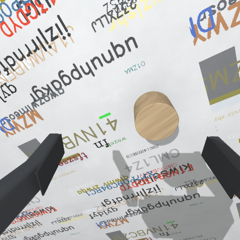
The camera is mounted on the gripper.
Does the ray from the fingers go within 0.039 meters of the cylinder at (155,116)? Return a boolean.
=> True
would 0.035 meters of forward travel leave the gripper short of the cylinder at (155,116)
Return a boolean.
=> True
